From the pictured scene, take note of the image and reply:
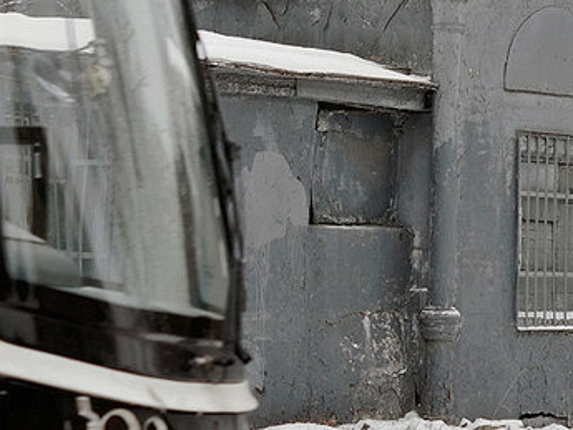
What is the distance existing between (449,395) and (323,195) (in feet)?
6.13

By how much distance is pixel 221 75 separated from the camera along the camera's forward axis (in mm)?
13630

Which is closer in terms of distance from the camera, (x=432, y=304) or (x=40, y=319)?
(x=40, y=319)

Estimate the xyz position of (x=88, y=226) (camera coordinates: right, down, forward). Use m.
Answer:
(-0.42, 0.02, 4.16)

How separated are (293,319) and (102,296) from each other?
1016 centimetres

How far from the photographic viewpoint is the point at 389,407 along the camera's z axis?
1480 centimetres

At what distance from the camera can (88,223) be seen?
4159 millimetres

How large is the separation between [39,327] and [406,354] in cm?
1129

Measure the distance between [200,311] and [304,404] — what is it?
9.89m

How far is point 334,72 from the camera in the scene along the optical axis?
14166mm

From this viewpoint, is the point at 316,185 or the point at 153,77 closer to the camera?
the point at 153,77

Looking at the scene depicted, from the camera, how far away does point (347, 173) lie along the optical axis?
14.9m

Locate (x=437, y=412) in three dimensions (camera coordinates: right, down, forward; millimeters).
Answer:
(1160, 1519, 14980)

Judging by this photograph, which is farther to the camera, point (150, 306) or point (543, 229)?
point (543, 229)

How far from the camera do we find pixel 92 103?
169 inches

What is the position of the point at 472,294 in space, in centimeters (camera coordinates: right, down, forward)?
(146, 63, 1529)

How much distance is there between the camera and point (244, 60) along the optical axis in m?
13.7

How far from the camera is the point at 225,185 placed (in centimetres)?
474

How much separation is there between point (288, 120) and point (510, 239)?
2.42 m

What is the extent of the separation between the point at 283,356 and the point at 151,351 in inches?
395

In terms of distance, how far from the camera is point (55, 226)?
402 cm
